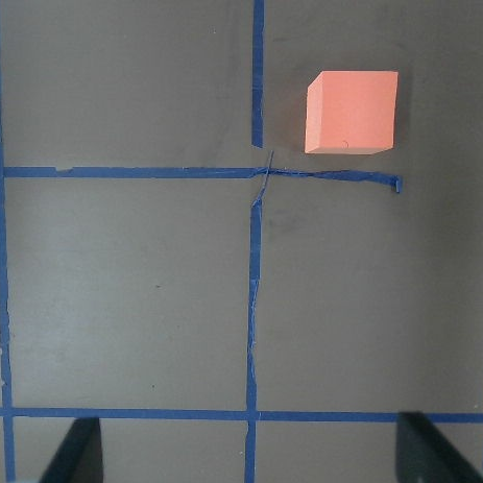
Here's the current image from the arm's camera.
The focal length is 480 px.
How far is the orange block in front of your fingers, counting only the direction they point? Answer: 246 mm more.
Compute the x-y correction (gripper frame, no approach) needed to point the gripper at the orange block. Answer: Shift it 103 mm to the right and 145 mm up.
